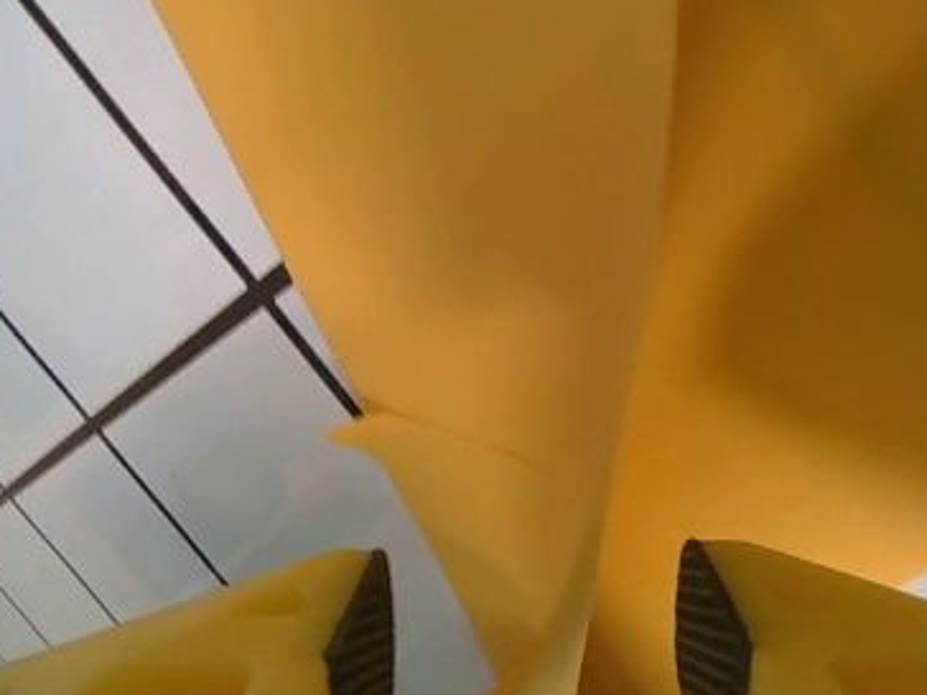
(1) Aligning with the paper at (620, 182). Lateral correction? Vertical correction?
[A] 9 mm to the right, 31 mm up
[B] 9 mm to the right, 31 mm down
Solution: [A]
(2) Compute the distance along the gripper's forward axis from the finger tips to the paper at (620, 182). In millimeters, please. A rough figure will do.
Solution: 25 mm
